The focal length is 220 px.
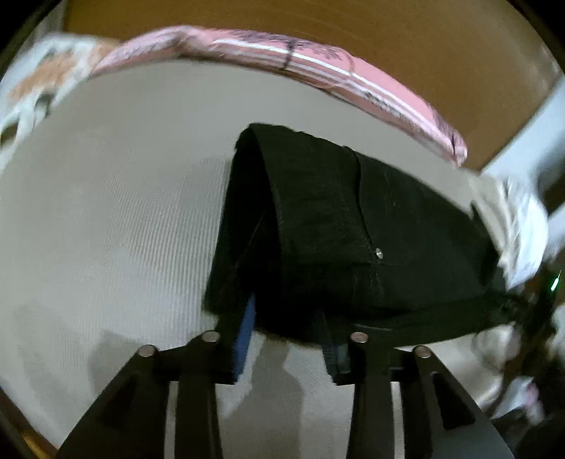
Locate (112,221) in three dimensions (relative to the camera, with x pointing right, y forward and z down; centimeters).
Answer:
(-14.5, 14.1, -1.4)

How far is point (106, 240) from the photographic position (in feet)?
0.435

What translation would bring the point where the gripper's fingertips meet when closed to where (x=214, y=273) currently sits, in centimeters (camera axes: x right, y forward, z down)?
(-4.9, 1.8, -0.9)

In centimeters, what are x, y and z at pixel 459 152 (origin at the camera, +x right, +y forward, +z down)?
(60.7, 51.8, -29.5)

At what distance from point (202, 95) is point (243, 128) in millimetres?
106

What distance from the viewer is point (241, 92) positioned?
0.293 meters

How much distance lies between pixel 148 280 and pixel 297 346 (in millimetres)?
121

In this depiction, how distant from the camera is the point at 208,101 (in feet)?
0.842

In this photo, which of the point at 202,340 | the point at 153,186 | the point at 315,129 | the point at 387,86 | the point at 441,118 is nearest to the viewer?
the point at 202,340

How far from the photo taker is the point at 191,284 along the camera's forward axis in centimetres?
14.5

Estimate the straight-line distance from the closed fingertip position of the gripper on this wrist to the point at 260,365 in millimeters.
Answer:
56

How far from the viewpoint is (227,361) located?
0.211ft

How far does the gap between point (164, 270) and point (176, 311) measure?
3.2 cm

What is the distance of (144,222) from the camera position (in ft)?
0.501

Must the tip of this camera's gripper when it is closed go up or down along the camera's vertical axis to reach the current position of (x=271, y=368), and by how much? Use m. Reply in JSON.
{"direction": "down", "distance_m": 0.057}

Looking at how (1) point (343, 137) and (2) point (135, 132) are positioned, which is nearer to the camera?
(2) point (135, 132)

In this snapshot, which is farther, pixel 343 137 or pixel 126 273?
pixel 343 137

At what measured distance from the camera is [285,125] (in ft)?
0.914

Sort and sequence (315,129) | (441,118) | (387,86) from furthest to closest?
(441,118)
(387,86)
(315,129)

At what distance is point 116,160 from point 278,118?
22.5cm

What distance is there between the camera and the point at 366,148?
32.9 centimetres

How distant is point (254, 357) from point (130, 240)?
0.429 feet

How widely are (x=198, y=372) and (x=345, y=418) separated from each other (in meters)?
0.141

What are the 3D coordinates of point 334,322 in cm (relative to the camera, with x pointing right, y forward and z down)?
(2.3, 8.9, 3.8)

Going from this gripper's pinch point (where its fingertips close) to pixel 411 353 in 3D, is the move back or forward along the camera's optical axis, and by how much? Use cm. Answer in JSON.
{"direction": "back", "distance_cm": 6.5}

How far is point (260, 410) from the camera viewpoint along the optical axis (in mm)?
114

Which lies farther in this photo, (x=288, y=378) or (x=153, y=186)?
(x=153, y=186)
